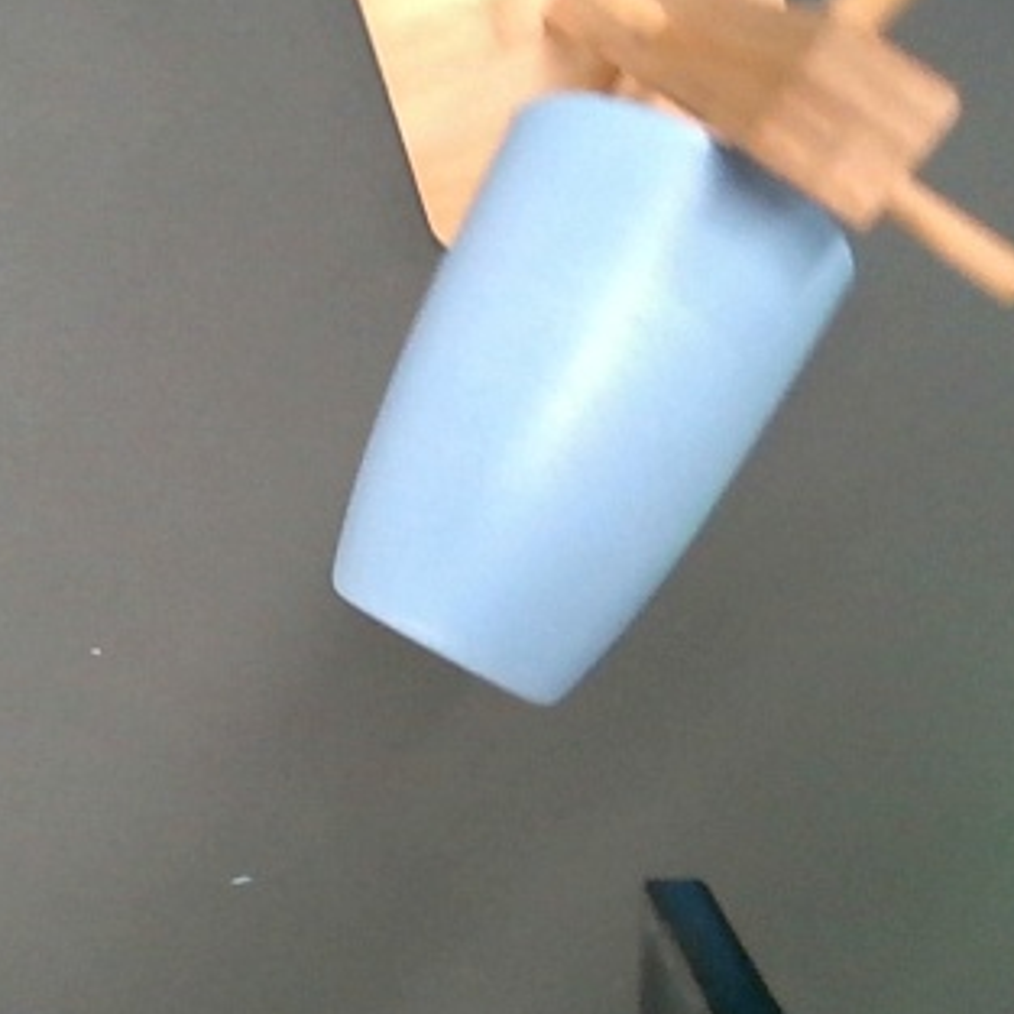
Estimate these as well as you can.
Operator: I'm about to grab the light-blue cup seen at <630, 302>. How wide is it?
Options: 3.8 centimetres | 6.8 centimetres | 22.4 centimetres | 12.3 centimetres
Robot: 6.8 centimetres
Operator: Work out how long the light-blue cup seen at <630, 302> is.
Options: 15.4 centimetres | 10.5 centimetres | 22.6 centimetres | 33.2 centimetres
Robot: 10.5 centimetres
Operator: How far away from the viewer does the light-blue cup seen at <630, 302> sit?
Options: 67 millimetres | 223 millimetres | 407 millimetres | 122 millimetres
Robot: 223 millimetres
